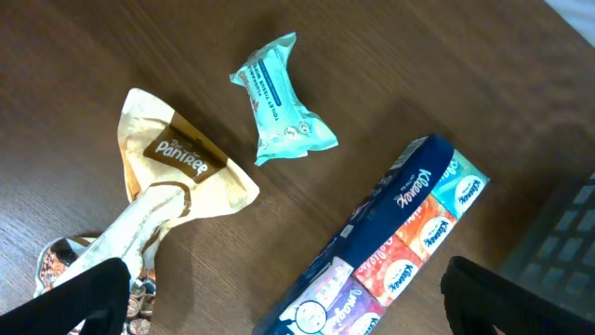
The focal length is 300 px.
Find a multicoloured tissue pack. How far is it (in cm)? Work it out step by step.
Location: (363, 270)
Opposite edges: (340, 229), (406, 285)
Span in the image = √((406 - 340)² + (285 - 229)²) = 87 px
Physical span ≈ 7.8 cm
Depth = focal length · physical span / span in the image = 300 · 7.8 / 87 = 26.9 cm
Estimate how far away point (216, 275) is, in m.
0.31
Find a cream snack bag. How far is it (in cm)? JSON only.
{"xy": [189, 185], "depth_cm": 27.1}
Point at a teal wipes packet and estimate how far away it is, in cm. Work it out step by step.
Location: (294, 133)
Opposite edges: (256, 51), (298, 157)
Span in the image = √((298 - 256)² + (157 - 51)²) = 114 px
Physical span ≈ 11.0 cm
Depth = focal length · physical span / span in the image = 300 · 11.0 / 114 = 28.9 cm
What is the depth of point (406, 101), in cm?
35.5
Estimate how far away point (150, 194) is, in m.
0.25
